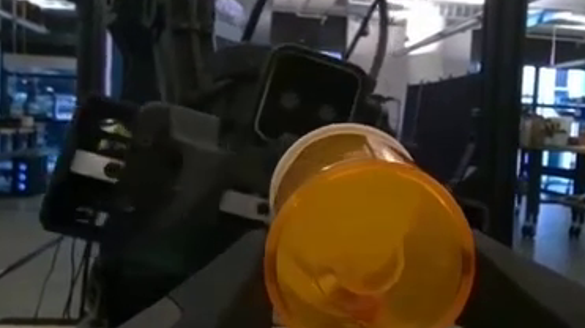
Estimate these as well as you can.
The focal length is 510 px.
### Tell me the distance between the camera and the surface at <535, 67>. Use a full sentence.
The camera sees the surface at <535, 67> at a depth of 4.963 meters.

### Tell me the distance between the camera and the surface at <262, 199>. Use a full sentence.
The camera sees the surface at <262, 199> at a depth of 0.218 meters.

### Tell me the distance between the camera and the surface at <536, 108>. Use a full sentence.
The camera sees the surface at <536, 108> at a depth of 4.927 meters.

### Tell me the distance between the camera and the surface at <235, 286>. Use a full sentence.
The camera sees the surface at <235, 286> at a depth of 0.078 meters.

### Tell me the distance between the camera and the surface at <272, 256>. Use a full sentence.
The camera sees the surface at <272, 256> at a depth of 0.093 meters.

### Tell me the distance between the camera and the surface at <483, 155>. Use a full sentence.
The camera sees the surface at <483, 155> at a depth of 0.519 meters.

